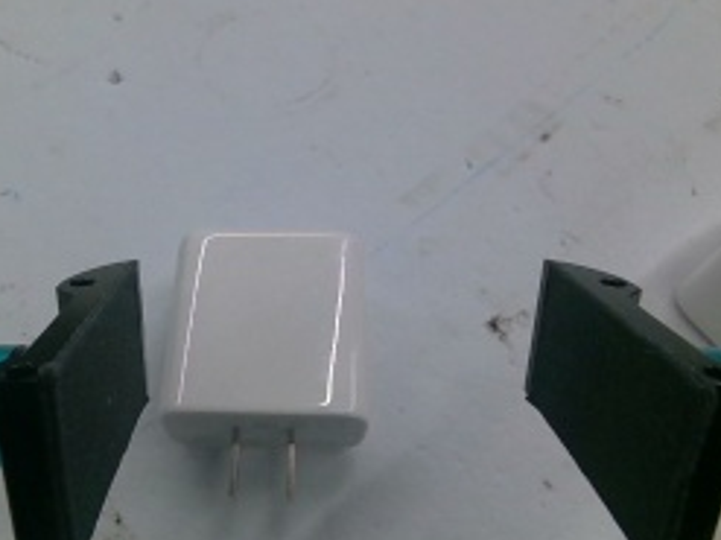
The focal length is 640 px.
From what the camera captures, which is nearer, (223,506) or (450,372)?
(223,506)

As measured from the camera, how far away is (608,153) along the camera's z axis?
0.221m

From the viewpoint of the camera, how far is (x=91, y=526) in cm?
7.9

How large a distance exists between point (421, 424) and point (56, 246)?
0.119 m

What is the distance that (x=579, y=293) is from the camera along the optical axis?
102mm

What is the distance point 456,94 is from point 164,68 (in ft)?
0.343

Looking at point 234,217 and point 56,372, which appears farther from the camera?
point 234,217

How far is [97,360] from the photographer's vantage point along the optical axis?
8.4 centimetres

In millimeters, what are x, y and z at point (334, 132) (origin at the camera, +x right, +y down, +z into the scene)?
(-10, -46, 216)

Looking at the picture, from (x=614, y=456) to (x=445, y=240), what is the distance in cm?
11.1

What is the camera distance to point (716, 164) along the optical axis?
223mm

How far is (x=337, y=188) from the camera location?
8.04 inches

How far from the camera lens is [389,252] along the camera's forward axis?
0.634 feet

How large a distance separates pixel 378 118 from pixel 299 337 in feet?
0.339

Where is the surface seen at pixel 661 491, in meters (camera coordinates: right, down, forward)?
(0.037, 0.027, 0.082)

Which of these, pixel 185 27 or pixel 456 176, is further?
pixel 185 27

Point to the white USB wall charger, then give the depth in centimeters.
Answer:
(267, 340), 14.3 centimeters

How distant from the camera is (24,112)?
0.689 ft
